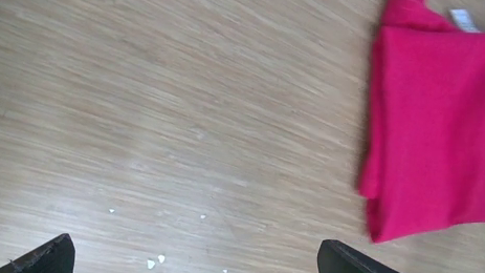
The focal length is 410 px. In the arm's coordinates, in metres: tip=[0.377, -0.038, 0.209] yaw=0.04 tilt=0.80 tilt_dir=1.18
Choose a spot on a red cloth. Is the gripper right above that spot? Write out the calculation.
Red cloth: pixel (455, 155)
Where the gripper would land: (101, 177)
Offset right in the image ≈ 0.384 m
Offset up in the image ≈ 0.009 m
Image right, in the arm's axes = (cos(yaw), sin(yaw)) = (cos(0.04), sin(0.04)) = (0.999, 0.040)
Image up, in the arm's axes = (-sin(yaw), cos(yaw)) = (-0.040, 0.999)
Move = offset right · image right + offset up · image up = 0.384 · (0.999, 0.040) + 0.009 · (-0.040, 0.999) = (0.383, 0.024) m
Target = tip + move = (0.377, -0.038) + (0.383, 0.024) = (0.760, -0.014) m
Distance to move = √(0.383² + 0.024²) = 0.384 m
Lined up (within 0.02 m)? 0.384 ≥ 0.02, so no
